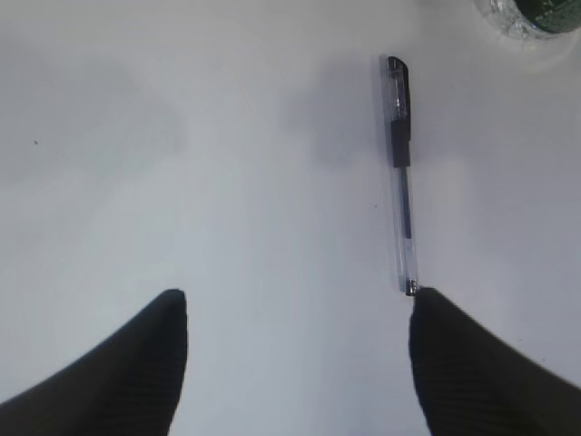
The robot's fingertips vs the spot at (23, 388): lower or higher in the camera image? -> higher
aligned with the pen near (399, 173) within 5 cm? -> no
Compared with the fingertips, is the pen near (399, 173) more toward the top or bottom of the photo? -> top
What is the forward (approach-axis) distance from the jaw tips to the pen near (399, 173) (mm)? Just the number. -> 173
